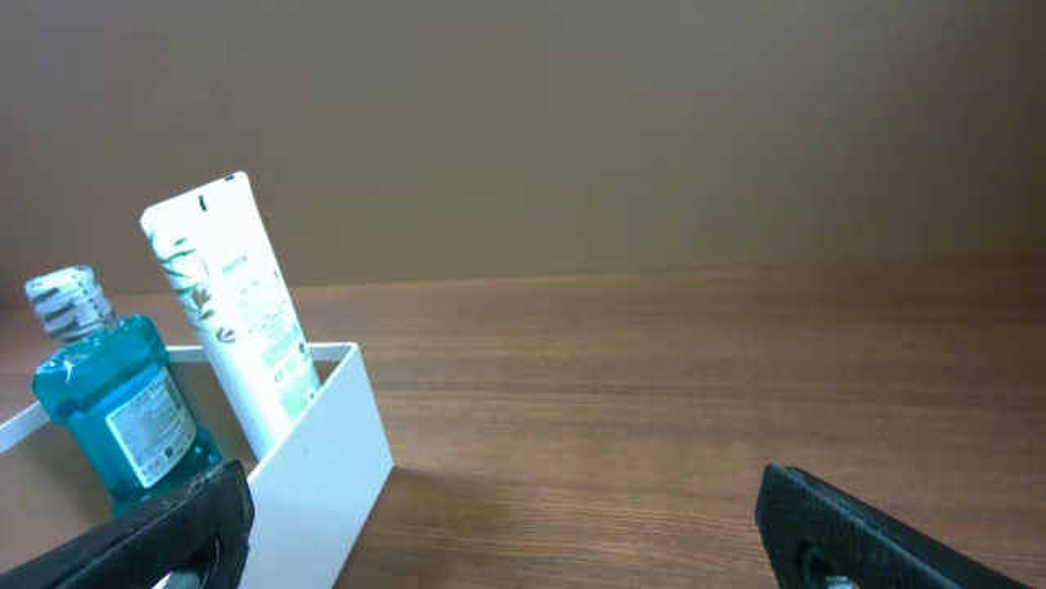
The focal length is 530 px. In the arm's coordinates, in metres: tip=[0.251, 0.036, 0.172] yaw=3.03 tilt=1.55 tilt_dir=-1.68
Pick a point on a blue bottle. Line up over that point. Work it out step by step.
Blue bottle: pixel (103, 385)
Going straight down, the gripper lands: below the picture
Error right in the picture ~ -0.249 m
Error up in the picture ~ 0.173 m
Picture right, in the arm's axes = (cos(yaw), sin(yaw)) = (cos(3.03), sin(3.03)) = (-0.994, 0.111)
Picture up, in the arm's axes = (-sin(yaw), cos(yaw)) = (-0.111, -0.994)
Move = error right * picture right + error up * picture up = -0.249 * (-0.994, 0.111) + 0.173 * (-0.111, -0.994) = (0.228, -0.200) m
Goal = tip + move = (0.251, 0.036) + (0.228, -0.200) = (0.479, -0.164) m
Length of the move = sqrt(0.228**2 + (-0.200)**2) = 0.303 m
Lined up before the move (within 0.02 m)? 0.303 >= 0.02, so no
